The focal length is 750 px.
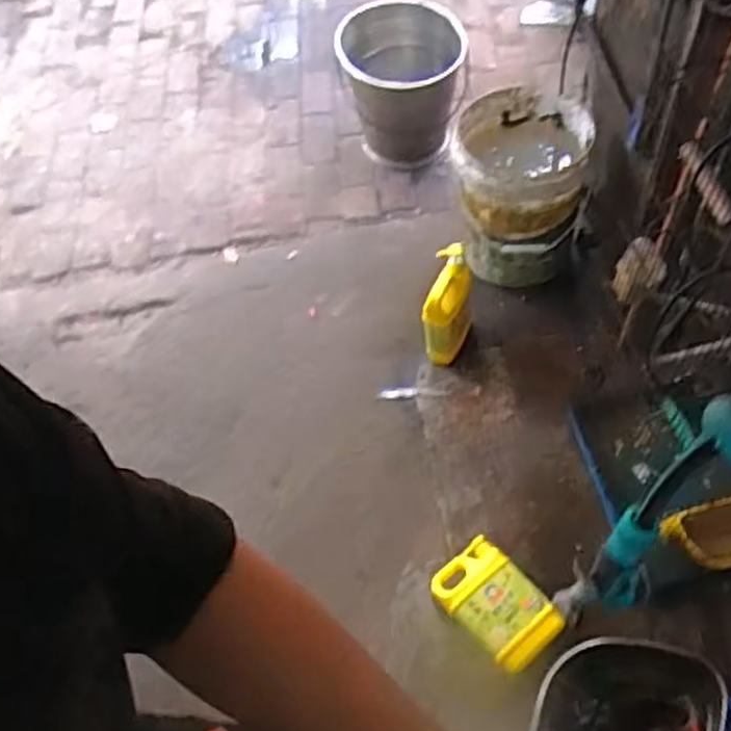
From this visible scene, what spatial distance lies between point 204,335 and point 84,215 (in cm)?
62.6

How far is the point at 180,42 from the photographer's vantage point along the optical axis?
101.94 inches

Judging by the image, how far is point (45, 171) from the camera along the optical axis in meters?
2.248

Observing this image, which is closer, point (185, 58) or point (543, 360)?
point (543, 360)

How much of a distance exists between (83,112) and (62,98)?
0.126 meters

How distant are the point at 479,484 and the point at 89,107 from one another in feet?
5.349

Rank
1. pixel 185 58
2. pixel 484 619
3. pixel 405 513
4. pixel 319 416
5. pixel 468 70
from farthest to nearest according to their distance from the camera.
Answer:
pixel 185 58, pixel 468 70, pixel 319 416, pixel 405 513, pixel 484 619

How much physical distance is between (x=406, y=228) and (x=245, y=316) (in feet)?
1.518

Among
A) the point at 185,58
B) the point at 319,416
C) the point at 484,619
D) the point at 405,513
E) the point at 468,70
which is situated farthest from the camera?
the point at 185,58

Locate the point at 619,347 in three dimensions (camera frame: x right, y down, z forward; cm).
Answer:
(55.2, -3.9, 160.2)

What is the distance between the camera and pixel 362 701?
0.418 m

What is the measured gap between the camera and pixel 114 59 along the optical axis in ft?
8.082

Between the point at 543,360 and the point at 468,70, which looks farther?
the point at 468,70

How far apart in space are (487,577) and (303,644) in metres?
1.028

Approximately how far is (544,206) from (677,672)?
3.049 ft

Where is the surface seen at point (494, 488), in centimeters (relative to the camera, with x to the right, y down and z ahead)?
(26.7, 25.3, 152.8)

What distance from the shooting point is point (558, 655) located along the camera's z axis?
1313 millimetres

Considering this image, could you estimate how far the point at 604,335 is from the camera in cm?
162.6

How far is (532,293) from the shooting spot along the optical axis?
70.11 inches

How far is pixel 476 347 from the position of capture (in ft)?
5.824

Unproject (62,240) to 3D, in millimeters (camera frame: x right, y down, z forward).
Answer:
(-795, -327, 2103)

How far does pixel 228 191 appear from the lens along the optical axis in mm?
2052

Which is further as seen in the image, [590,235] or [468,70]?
[468,70]
